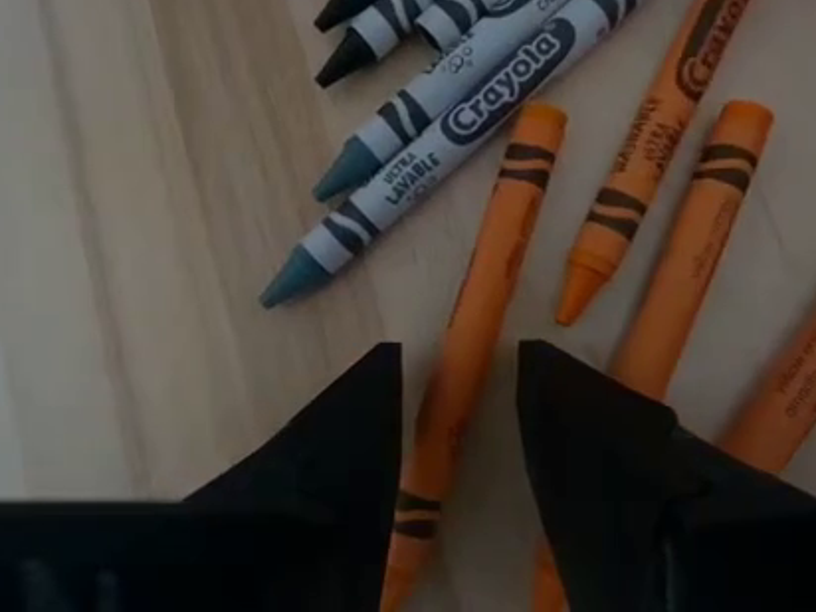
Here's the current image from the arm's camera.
Is the orange crayon @ (805, 377) inside the sphere of radius 4 inches centered on the gripper fingertips? Answer yes or no.
Answer: yes
Picture-wise, does getting the silvery grey crayon @ (577, 28) to the orange crayon @ (805, 377) require moving it down or up?
Answer: down
For the orange crayon @ (805, 377) to end up at the silvery grey crayon @ (577, 28), does it shift right or left?
Answer: left
